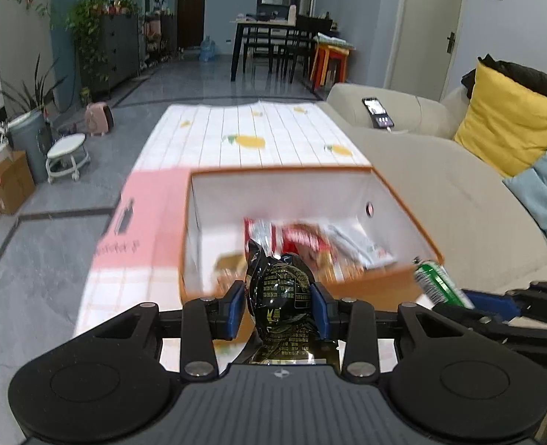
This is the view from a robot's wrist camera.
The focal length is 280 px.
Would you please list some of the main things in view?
Open box, cloth, sofa, cushion, stool, potted plant, robot grippers
How far is the beige sofa located at 446,183 to the point located at 439,283? Answer in cm. Reply in plain English.
From the beige sofa located at 446,183 to the point located at 439,283 it is 62.9 cm.
What's the depth of the white stool located at 67,145 in this frame? Answer in cm. Reply in plain English.
Seen from the camera, the white stool located at 67,145 lies at a depth of 116.4 cm.
Depth estimate for the phone located at 378,112, please. Answer in cm. Reply in plain English.
The camera sees the phone located at 378,112 at a depth of 93.0 cm.
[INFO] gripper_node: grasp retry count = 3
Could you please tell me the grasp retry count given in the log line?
The grasp retry count is 3.
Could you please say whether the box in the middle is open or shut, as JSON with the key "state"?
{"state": "open"}
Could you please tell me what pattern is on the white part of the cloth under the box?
A grid of thin lines
